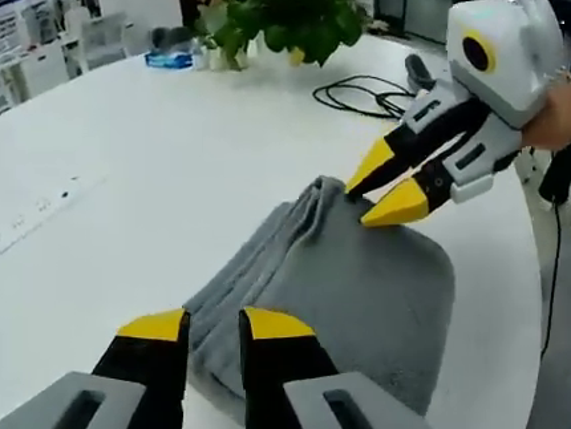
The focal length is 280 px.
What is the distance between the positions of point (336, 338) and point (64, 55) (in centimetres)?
271.3

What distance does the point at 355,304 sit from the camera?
0.589 ft

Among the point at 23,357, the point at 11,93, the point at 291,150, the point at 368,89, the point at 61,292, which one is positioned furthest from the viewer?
the point at 11,93

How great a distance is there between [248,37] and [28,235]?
0.526 m

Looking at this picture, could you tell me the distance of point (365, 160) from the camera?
0.210m

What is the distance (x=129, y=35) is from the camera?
1.938 meters

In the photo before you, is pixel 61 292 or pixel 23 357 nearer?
pixel 23 357

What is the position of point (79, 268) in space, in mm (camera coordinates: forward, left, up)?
(209, 189, -58)

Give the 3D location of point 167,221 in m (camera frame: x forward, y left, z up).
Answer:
(0.269, 0.118, -0.008)

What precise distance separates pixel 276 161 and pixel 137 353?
0.315 meters

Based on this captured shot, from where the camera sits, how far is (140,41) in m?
2.073

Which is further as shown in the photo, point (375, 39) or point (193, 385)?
point (375, 39)

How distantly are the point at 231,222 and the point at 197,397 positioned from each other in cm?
17.1

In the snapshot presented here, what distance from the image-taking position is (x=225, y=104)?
48.5cm

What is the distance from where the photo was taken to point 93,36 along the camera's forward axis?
1.647 metres

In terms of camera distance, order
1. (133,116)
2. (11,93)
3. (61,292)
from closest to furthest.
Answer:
(61,292) → (133,116) → (11,93)

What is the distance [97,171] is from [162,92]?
29.5 cm

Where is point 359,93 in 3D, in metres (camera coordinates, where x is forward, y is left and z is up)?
(0.585, -0.178, 0.264)

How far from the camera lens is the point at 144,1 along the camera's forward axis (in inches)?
80.80

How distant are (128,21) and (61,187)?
2.622m

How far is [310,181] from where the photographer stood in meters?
0.338

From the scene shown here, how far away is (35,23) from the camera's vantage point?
4.984ft

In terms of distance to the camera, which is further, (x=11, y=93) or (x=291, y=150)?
(x=11, y=93)
